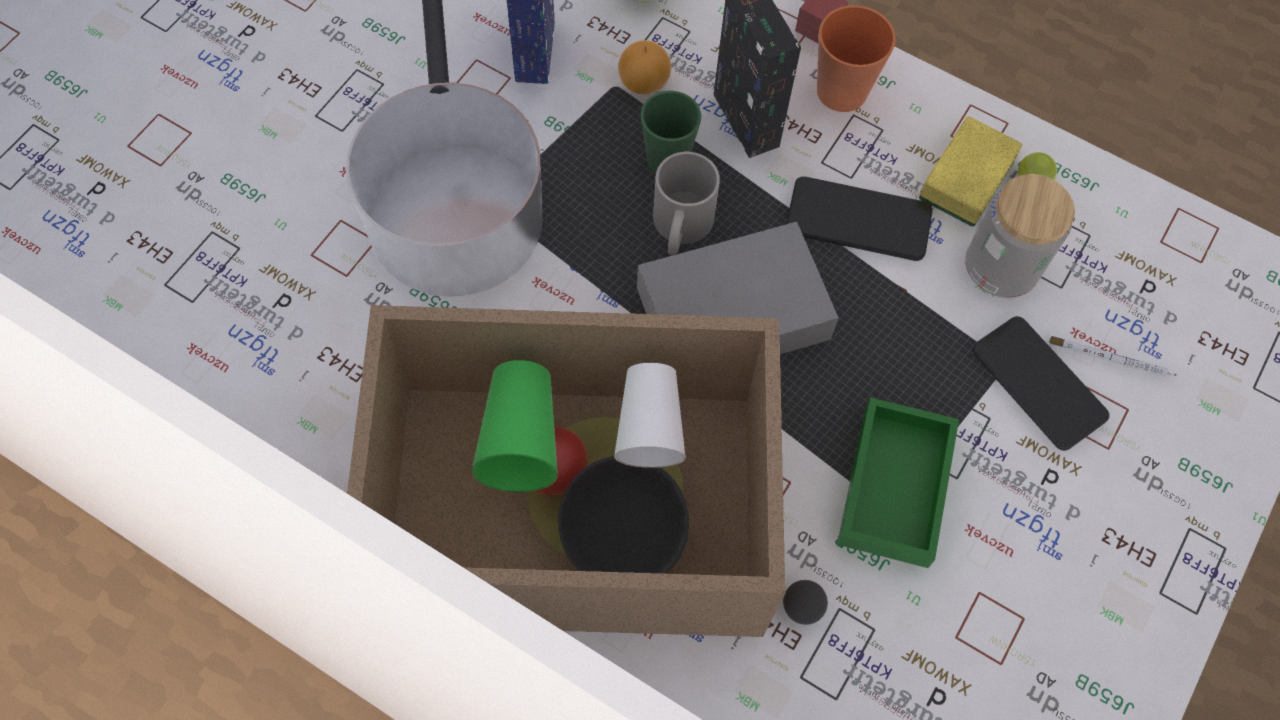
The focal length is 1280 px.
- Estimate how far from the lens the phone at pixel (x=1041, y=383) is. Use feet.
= 4.4
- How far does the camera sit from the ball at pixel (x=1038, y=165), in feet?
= 4.7
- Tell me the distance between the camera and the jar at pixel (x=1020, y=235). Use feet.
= 4.2
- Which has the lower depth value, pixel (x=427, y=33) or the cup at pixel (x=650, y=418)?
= cup at pixel (x=650, y=418)
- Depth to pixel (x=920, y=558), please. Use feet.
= 4.1
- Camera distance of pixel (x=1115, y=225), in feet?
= 4.7
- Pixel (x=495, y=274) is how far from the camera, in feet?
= 4.5
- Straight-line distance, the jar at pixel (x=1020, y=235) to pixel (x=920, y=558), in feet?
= 1.1
